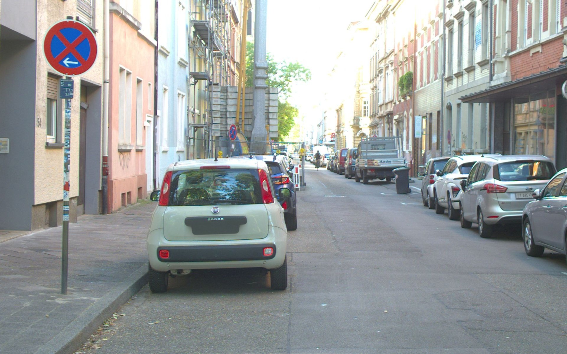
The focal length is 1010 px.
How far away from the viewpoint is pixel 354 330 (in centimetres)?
915

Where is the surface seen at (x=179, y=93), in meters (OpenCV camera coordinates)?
(-3.68, -2.85, 36.34)

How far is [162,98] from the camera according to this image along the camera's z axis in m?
31.8

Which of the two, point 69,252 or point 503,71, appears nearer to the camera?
point 69,252

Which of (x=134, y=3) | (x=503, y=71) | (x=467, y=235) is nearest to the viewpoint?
(x=467, y=235)

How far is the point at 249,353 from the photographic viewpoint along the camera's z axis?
320 inches

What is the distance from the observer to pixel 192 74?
39.1 metres

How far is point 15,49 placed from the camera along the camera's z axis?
17.1 metres

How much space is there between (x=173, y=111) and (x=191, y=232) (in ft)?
80.6

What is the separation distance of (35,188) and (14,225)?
723 millimetres

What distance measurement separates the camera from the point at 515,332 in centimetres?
905

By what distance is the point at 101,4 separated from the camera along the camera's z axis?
22.3 m

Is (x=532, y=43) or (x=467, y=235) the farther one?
(x=532, y=43)

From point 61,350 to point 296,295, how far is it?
4204 mm

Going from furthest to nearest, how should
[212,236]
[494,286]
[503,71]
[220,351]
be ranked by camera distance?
[503,71]
[494,286]
[212,236]
[220,351]

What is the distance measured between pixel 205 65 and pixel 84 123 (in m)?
25.6

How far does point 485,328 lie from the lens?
9185 millimetres

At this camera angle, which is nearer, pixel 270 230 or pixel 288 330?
pixel 288 330

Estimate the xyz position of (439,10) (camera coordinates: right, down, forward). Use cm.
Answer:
(873, -893, 5574)

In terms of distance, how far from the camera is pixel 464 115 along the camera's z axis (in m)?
46.7

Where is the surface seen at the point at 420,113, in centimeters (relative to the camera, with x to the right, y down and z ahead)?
(887, -379, 6449)

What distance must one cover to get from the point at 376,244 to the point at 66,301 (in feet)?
27.2

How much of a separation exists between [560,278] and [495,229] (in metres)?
6.21
